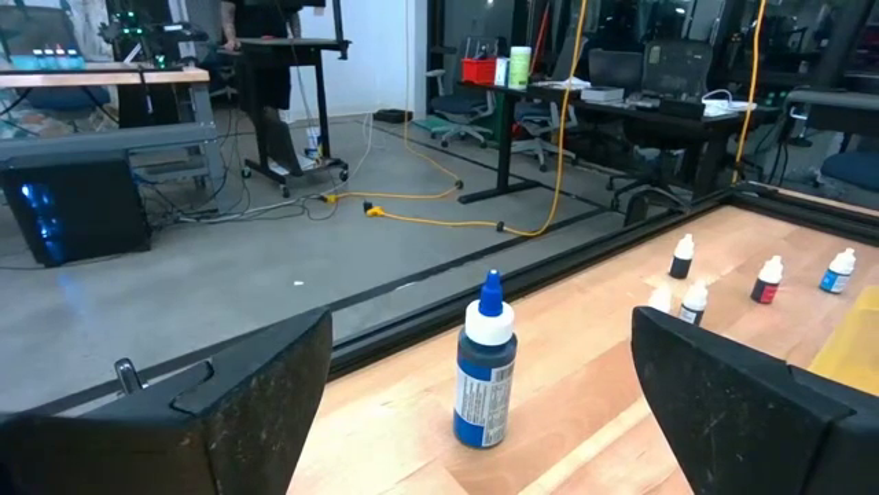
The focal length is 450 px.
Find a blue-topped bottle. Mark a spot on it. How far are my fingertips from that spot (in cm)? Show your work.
Where the fingertips would meet: at (484, 330), depth ≈ 11.0 cm
Blue-topped bottle: at (484, 363), depth ≈ 24.8 cm
Ahead = object depth − fingertip depth = 24.8 − 11.0 = 13.8 cm
Right of the fingertips ≈ 1.3 cm
Down from the fingertips ≈ 4.3 cm
Straight-line distance = √(ahead² + right² + down²) = √(13.8² + 1.3² + 4.3²) = 14.5 cm
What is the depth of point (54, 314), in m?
1.72
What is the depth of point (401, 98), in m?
4.74
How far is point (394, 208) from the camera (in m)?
2.80
